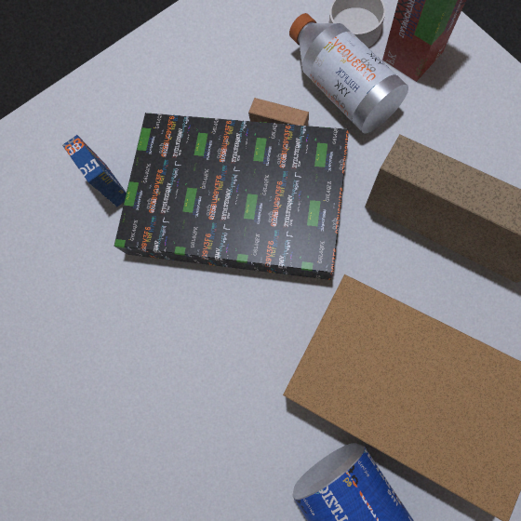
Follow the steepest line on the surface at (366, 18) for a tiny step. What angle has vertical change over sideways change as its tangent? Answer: Approximately 0°
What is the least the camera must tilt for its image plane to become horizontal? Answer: Approximately 15°
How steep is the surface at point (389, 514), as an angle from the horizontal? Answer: Approximately 40°
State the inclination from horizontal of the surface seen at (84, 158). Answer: Approximately 0°
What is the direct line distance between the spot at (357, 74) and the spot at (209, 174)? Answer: Approximately 179 millimeters
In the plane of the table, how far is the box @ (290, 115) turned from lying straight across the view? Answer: Approximately 20°
